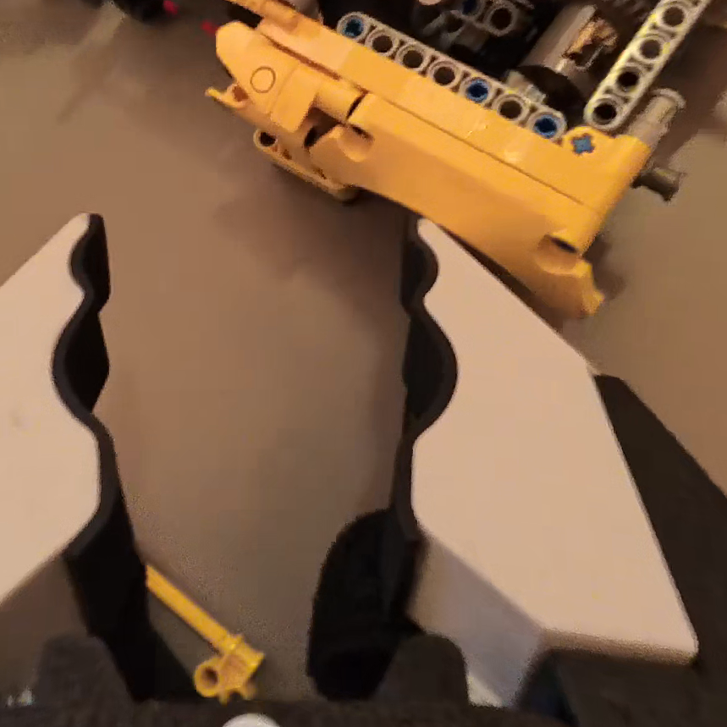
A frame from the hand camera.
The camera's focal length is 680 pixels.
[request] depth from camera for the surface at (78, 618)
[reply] 7.1 centimeters.
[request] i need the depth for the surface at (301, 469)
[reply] 18.4 centimeters.
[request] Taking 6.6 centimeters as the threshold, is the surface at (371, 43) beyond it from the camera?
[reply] Yes.
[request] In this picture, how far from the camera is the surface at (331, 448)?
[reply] 18.4 centimeters.
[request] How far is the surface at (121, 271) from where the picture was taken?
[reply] 19.5 centimeters.
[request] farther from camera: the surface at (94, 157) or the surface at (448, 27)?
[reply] The surface at (94, 157).
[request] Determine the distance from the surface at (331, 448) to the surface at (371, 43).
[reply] 10.1 centimeters.
